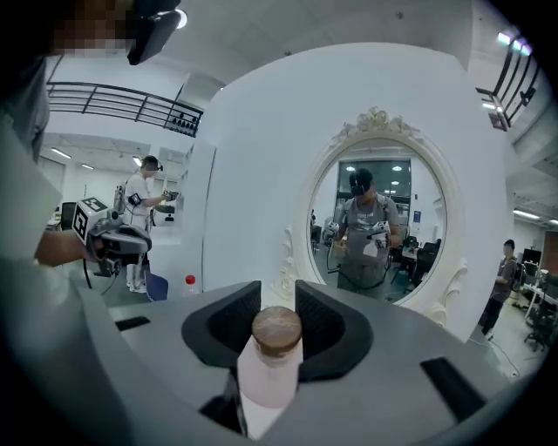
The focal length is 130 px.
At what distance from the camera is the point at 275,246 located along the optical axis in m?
0.610

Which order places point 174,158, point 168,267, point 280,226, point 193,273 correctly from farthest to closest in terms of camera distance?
point 174,158 > point 193,273 > point 168,267 > point 280,226

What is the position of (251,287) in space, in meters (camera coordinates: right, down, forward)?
(-0.022, 0.053, 0.097)

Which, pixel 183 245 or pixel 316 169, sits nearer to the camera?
pixel 316 169

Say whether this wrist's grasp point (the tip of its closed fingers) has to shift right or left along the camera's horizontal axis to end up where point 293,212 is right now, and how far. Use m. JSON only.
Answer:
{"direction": "right", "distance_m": 0.065}

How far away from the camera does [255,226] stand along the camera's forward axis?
0.725m

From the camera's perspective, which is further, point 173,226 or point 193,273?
point 173,226

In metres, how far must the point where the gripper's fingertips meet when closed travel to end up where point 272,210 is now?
0.539

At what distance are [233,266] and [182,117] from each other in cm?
454.6

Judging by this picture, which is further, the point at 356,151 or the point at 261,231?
the point at 261,231

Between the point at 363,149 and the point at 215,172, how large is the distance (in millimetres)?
1350

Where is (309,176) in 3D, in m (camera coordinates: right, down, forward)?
(0.116, -0.168, 0.481)

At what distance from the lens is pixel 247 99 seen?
3.246 ft

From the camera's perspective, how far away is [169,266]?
1.162 meters

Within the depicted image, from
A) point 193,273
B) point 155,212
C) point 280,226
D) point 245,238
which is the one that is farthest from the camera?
point 155,212

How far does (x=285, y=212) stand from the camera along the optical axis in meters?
0.577

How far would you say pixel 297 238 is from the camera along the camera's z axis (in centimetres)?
50.8

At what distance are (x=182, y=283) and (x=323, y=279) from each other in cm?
163.4

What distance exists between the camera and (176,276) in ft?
4.013

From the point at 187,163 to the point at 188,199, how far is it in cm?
48.8

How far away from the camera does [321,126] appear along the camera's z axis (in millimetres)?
460

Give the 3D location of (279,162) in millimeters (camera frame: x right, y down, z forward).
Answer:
(0, -284, 616)

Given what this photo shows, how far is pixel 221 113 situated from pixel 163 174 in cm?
319.8

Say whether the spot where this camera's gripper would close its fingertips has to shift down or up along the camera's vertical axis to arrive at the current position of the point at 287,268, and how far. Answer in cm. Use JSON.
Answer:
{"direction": "down", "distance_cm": 15.0}

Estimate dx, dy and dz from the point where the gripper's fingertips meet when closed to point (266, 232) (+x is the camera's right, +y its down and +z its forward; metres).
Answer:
(-0.059, 0.005, 0.553)

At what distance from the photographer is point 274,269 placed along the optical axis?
0.605 metres

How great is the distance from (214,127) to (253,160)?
1.508 meters
